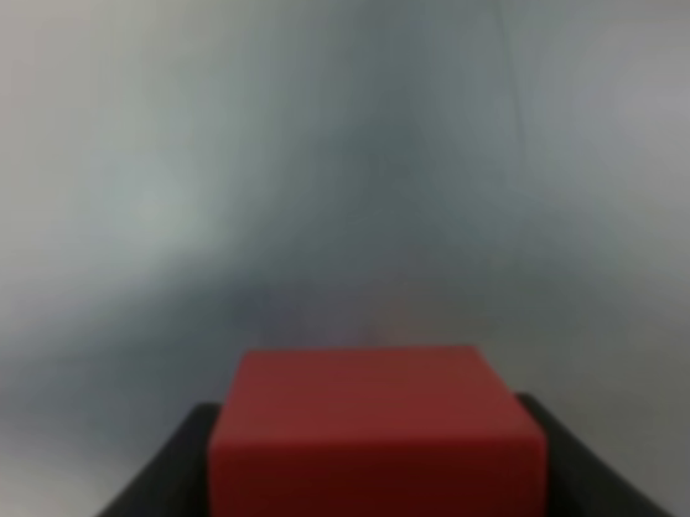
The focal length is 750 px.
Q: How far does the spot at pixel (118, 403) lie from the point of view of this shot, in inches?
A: 5.6 in
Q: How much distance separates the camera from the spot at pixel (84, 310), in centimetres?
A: 13.9 cm
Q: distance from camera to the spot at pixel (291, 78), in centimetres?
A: 13.6 cm
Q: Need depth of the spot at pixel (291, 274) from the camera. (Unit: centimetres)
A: 14.0 cm
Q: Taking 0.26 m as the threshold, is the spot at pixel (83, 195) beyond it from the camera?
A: no
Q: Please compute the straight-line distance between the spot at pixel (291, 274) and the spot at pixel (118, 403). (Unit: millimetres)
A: 40 mm
